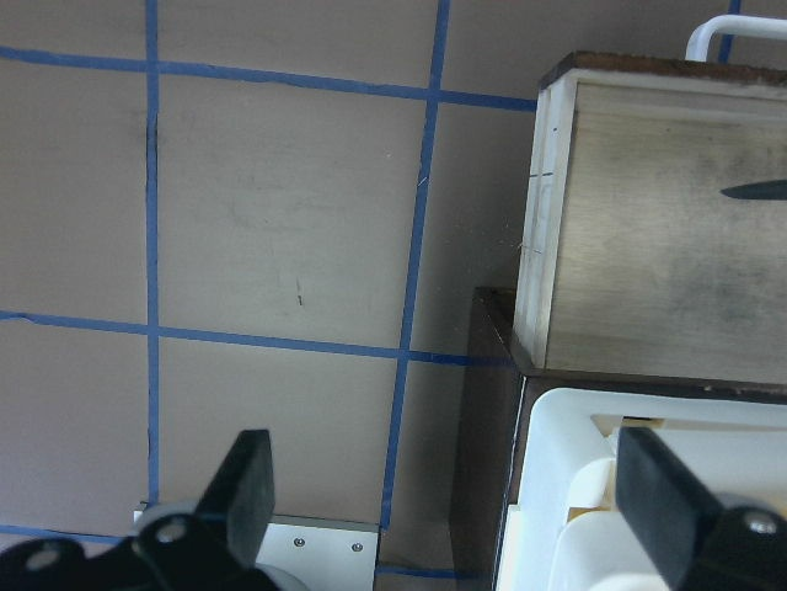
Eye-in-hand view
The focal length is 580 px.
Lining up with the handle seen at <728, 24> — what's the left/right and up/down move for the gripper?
176 mm to the right, 157 mm up.
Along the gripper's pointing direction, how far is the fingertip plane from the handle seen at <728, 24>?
~220 mm.
